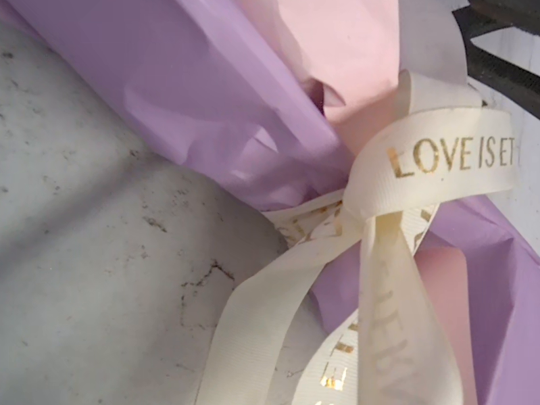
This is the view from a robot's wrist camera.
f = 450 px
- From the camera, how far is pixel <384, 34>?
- 4.6 in
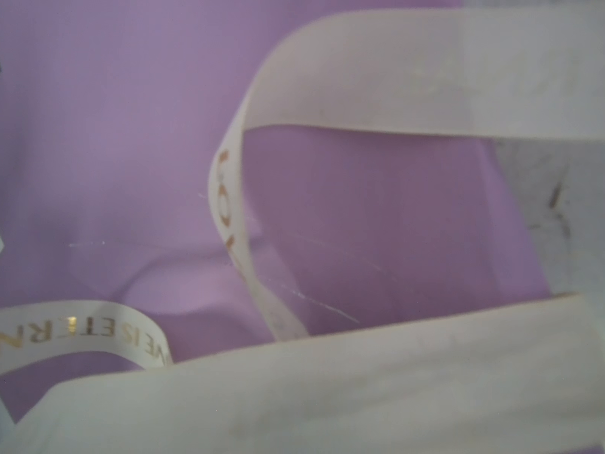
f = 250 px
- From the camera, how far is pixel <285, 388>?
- 2.6 in
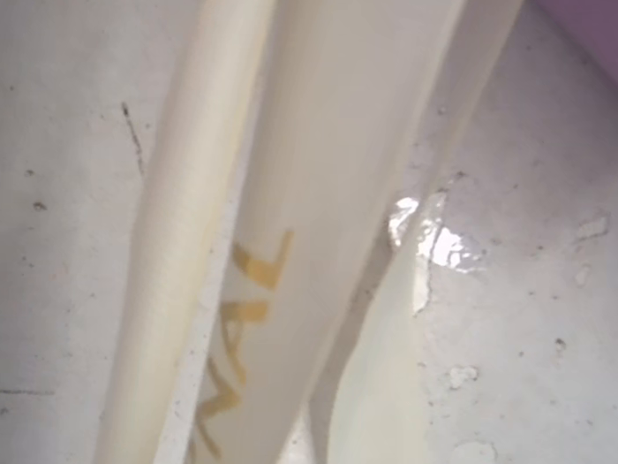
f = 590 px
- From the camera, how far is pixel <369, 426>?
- 5.5 in
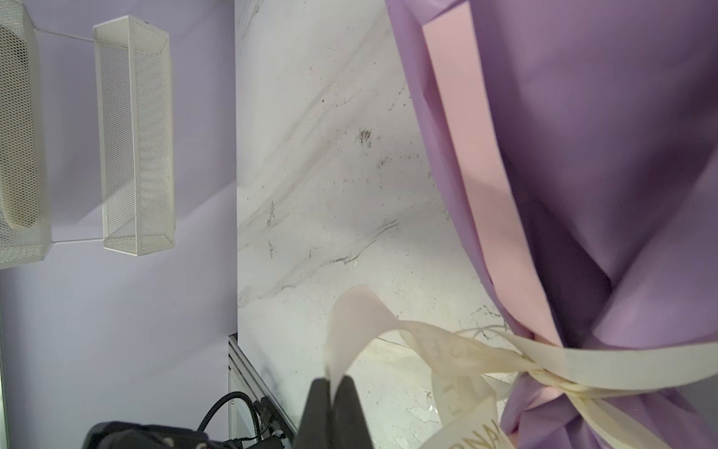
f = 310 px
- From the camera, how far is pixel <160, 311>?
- 24.4 in
